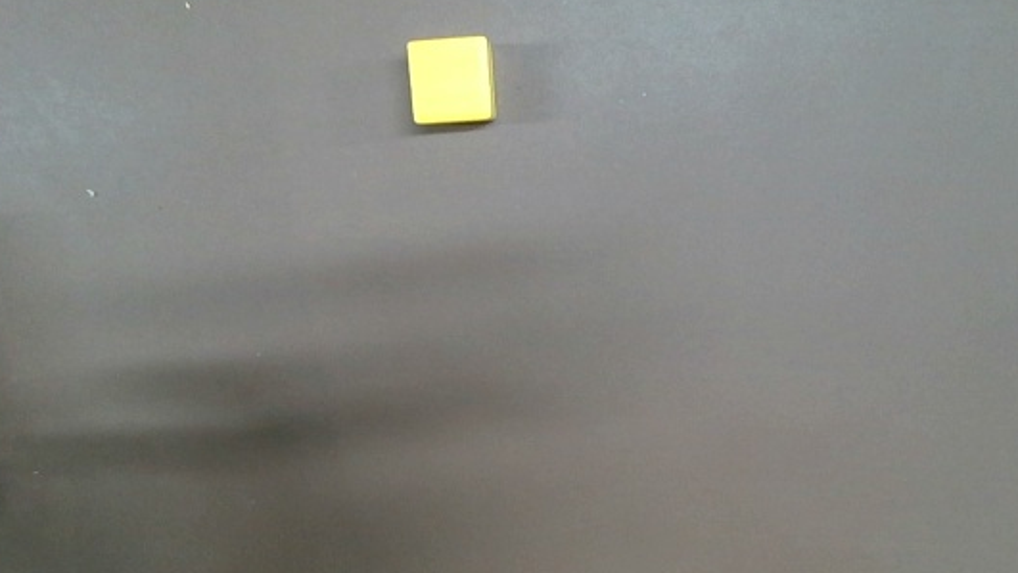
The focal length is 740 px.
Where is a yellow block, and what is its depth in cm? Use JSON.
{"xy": [451, 81], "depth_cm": 47.0}
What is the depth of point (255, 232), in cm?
53.2
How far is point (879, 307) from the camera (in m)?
0.538
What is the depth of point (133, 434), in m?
0.581
